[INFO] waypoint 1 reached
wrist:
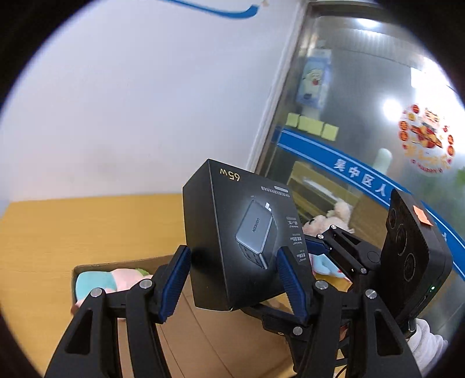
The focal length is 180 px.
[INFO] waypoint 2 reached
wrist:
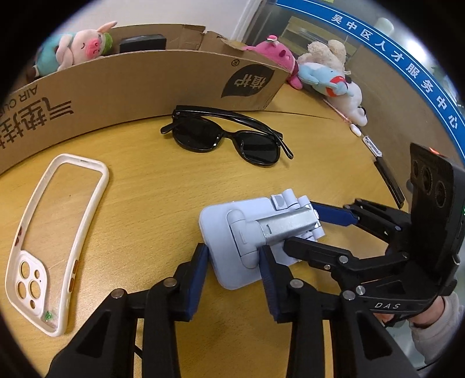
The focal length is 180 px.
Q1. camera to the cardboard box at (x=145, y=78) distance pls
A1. It's about 12.1 centimeters away.

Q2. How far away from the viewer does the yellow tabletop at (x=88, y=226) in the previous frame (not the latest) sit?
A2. Depth: 43.1 centimeters.

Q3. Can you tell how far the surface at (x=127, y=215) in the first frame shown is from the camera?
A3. Approximately 56.2 centimeters.

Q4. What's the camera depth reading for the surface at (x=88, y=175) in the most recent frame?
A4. That's 11.8 centimeters.

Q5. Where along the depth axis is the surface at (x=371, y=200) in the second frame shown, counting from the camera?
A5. I'd estimate 27.3 centimeters.

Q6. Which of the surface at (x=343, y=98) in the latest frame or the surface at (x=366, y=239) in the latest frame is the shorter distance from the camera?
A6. The surface at (x=366, y=239) in the latest frame is nearer.

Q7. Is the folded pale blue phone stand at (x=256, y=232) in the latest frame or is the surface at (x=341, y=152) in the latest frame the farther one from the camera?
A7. The farther one is the surface at (x=341, y=152) in the latest frame.

